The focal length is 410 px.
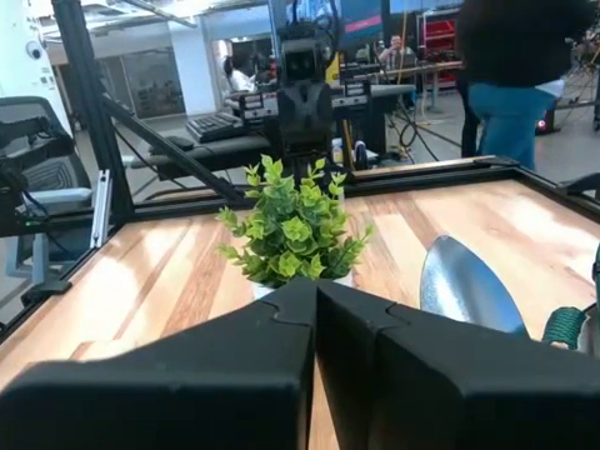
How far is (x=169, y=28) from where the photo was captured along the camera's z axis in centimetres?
437.7

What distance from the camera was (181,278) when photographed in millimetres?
530

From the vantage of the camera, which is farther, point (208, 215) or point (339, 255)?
point (208, 215)

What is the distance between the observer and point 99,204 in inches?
27.85

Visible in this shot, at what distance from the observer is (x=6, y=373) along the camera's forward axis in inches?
14.93

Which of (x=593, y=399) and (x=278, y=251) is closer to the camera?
(x=593, y=399)

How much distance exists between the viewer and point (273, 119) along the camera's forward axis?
1.939 feet

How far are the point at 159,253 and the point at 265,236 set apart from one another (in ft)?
1.190

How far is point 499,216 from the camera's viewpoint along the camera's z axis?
1.983 feet

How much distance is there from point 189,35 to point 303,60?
448.3 centimetres

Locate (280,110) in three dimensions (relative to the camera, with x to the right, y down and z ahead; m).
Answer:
(-0.028, -0.158, 0.564)

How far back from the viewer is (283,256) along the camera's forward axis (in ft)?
1.000

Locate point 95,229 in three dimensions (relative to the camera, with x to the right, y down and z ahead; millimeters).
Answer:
(-355, 8, 685)

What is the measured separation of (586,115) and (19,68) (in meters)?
5.967

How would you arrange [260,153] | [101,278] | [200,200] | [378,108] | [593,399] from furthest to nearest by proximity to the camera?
[378,108]
[260,153]
[200,200]
[101,278]
[593,399]

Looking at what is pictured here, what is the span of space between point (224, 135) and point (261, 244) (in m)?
0.884

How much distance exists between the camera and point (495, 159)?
2.651 feet

